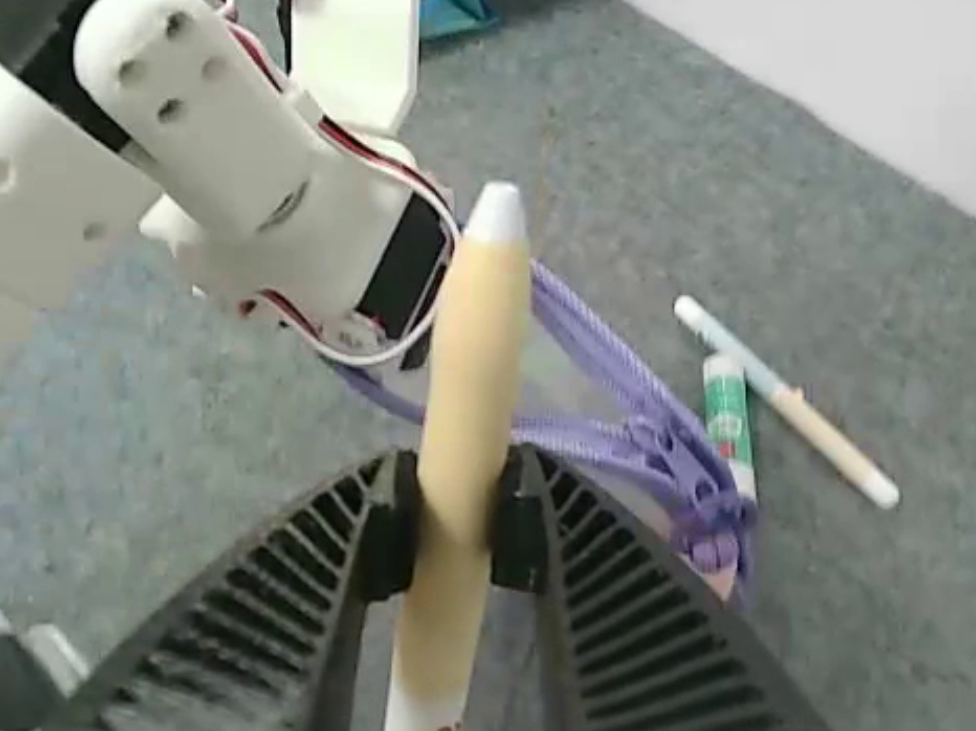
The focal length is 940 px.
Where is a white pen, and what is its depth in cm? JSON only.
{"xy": [807, 422], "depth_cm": 43.8}
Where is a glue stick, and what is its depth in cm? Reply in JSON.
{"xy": [723, 375], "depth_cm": 44.8}
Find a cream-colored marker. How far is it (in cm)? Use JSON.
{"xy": [486, 288], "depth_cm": 11.5}
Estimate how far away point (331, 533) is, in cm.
10.7
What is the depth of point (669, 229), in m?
0.528
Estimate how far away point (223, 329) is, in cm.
47.9
